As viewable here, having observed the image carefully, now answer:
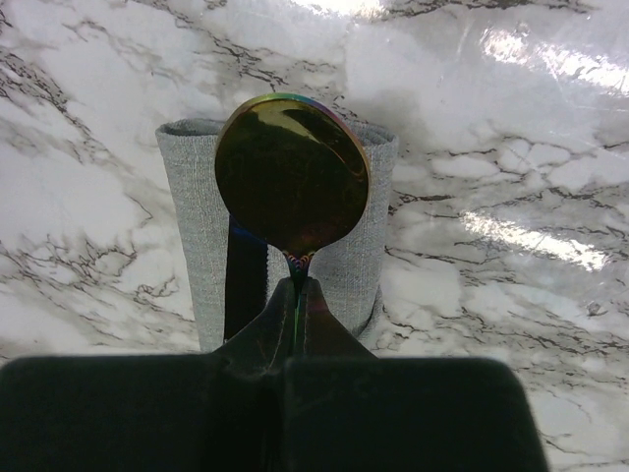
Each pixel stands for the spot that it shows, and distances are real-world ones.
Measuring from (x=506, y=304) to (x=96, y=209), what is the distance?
0.674ft

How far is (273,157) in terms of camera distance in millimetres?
110

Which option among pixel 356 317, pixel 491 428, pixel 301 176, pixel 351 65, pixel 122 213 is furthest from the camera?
pixel 122 213

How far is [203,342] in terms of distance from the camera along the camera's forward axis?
0.664 feet

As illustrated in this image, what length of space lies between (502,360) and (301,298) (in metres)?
0.121

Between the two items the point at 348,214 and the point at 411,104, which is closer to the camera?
the point at 348,214

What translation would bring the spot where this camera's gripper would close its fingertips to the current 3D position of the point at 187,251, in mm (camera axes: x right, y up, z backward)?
(-54, 14, -29)

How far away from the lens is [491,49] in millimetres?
131

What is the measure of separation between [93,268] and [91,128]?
82 mm

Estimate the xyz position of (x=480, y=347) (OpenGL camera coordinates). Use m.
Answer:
(0.079, -0.053, -0.187)

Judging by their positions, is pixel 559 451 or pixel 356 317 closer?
pixel 356 317

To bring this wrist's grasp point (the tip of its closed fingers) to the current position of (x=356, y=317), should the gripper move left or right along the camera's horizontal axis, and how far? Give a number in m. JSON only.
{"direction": "right", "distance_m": 0.024}

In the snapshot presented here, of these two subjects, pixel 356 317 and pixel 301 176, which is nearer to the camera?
pixel 301 176

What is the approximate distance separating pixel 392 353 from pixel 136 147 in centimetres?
16.0

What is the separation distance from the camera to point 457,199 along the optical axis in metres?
0.157

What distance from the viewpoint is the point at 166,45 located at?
0.502 ft

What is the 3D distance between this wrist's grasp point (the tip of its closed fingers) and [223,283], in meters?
0.048

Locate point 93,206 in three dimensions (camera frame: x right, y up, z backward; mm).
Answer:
(-115, 16, -196)

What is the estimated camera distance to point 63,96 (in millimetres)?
173

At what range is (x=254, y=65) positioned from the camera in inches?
5.89

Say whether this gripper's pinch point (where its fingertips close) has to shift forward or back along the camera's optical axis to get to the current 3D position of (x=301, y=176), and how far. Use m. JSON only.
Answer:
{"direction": "back", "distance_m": 0.037}

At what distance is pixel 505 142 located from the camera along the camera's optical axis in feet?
0.470

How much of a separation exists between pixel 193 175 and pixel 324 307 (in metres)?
0.079

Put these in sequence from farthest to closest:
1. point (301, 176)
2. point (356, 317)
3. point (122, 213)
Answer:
point (122, 213), point (356, 317), point (301, 176)

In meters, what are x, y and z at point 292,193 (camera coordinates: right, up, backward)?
(-0.007, 0.013, -0.115)

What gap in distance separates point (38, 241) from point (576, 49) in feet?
0.876

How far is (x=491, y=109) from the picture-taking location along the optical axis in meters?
0.139
